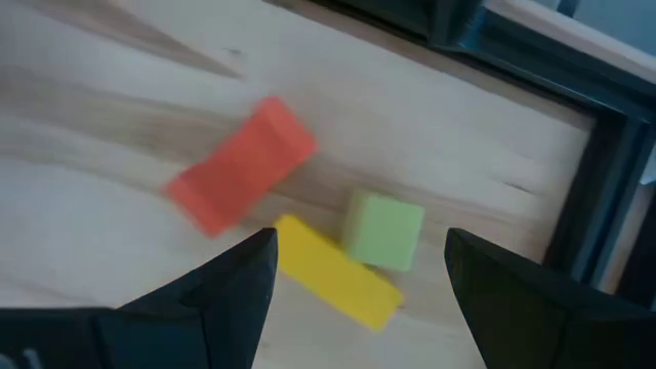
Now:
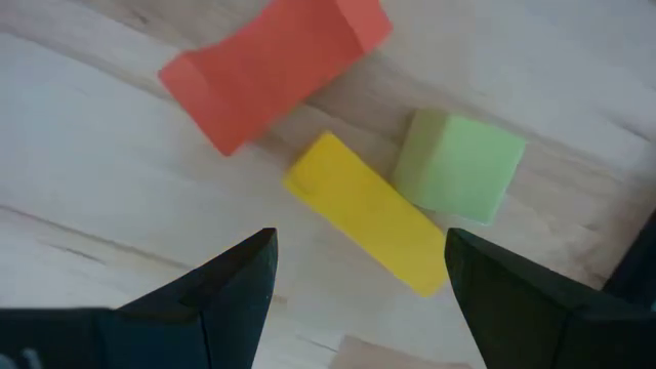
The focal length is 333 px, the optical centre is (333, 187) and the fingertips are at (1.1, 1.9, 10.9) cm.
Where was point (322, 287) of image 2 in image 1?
[296, 332]
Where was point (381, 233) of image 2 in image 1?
[335, 285]
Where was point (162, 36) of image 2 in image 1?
[167, 158]
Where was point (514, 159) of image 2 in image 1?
[416, 222]
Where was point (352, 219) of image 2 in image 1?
[311, 277]
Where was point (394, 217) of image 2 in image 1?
[343, 272]
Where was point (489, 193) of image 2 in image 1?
[405, 249]
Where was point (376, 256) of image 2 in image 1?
[333, 303]
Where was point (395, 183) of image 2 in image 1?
[342, 245]
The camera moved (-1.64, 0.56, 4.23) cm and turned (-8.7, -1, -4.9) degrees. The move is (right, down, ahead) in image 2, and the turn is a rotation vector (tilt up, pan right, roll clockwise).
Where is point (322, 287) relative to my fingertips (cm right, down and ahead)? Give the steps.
In image 1: (296, 332)
Lens distortion: small
Without the rotation = (296, 332) rotated by (8.7, 1, 4.9) degrees = (294, 272)
Parallax in x = 294 - 322 = -28 px
Pixels from centre = 294 - 333 = -39 px
Depth = (focal length × move right - pixels from centre × move ahead) / parallax = (333 × (-1.64) - (-39) × 4.23) / (-28) = (-546.12 - (-164.97)) / (-28) = -381.15 / (-28) = 13.6 cm
Right of the camera = (x - centre x) × depth / focal length = (322 - 333) × 13.6 / 333 = -0.4 cm
Down from the camera = (y - centre y) × depth / focal length = (287 - 187) × 13.6 / 333 = 4.1 cm
From the fingertips = (right, down, depth) - fingertips = (-0.4, 4.1, 13.6) - (1.1, 1.9, 10.9) = (-1.5, 2.2, 2.7) cm
Between the fingers? no
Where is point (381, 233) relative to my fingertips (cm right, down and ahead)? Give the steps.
In image 1: (335, 285)
Lens distortion: small
Without the rotation = (335, 285) rotated by (8.7, 1, 4.9) degrees = (335, 232)
Parallax in x = 335 - 381 = -46 px
Pixels from centre = 335 - 333 = 2 px
Depth = (focal length × move right - pixels from centre × move ahead) / parallax = (333 × (-1.64) - 2 × 4.23) / (-46) = (-546.12 - 8.46) / (-46) = -554.58 / (-46) = 12.1 cm
Right of the camera = (x - centre x) × depth / focal length = (381 - 333) × 12.1 / 333 = 1.7 cm
Down from the camera = (y - centre y) × depth / focal length = (233 - 187) × 12.1 / 333 = 1.7 cm
From the fingertips = (right, down, depth) - fingertips = (1.7, 1.7, 12.1) - (1.1, 1.9, 10.9) = (0.6, -0.2, 1.2) cm
Between the fingers? maybe
